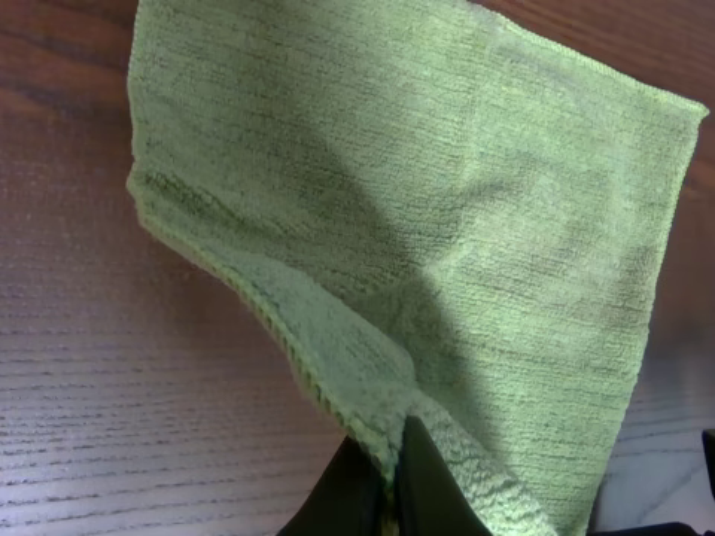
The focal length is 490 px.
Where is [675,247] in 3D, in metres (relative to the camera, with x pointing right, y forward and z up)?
(0.211, 0.307, 0.013)

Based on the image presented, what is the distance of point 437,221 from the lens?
20.5cm

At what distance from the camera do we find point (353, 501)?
2.43 inches

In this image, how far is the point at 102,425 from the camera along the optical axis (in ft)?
0.60

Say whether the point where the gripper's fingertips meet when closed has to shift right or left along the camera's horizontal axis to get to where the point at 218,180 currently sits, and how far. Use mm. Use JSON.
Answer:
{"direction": "left", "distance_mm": 52}

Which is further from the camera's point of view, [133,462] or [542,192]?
[542,192]

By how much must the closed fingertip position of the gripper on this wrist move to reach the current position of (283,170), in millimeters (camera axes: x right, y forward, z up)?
(-31, 83, 69)

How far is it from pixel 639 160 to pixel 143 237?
9.63 inches

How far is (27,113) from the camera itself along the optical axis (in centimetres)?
16.9

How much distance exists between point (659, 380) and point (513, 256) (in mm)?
163

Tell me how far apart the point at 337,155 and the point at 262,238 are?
0.04 metres

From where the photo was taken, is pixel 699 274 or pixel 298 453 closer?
pixel 298 453

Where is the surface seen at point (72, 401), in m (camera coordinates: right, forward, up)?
(-0.102, 0.178, -0.048)

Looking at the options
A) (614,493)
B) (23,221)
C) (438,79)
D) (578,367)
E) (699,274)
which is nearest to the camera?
(23,221)

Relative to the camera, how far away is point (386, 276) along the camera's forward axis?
19.2 centimetres

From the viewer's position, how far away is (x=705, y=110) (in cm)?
30.8

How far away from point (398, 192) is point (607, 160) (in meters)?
0.12

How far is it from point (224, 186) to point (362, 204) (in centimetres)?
5.3

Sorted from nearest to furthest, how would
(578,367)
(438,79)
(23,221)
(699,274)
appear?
(23,221)
(438,79)
(578,367)
(699,274)

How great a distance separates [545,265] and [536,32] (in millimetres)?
126

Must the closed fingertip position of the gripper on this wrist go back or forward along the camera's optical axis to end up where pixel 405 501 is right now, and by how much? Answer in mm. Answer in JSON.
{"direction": "back", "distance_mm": 32}

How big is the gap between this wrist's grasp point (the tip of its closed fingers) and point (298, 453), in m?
0.13

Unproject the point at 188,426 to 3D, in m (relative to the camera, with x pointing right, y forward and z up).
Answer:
(-0.066, 0.193, -0.062)

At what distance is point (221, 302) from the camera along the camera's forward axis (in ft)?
0.64

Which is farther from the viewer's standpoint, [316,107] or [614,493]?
[614,493]

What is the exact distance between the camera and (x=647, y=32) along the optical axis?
0.29 metres

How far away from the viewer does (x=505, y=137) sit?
216 millimetres
